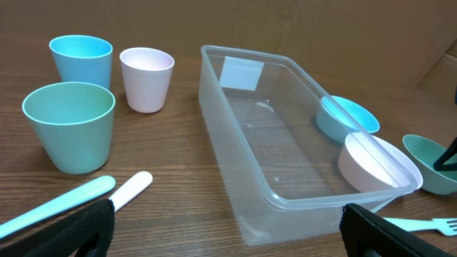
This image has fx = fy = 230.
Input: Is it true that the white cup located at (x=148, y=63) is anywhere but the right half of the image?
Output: yes
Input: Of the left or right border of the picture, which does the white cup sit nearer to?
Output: left
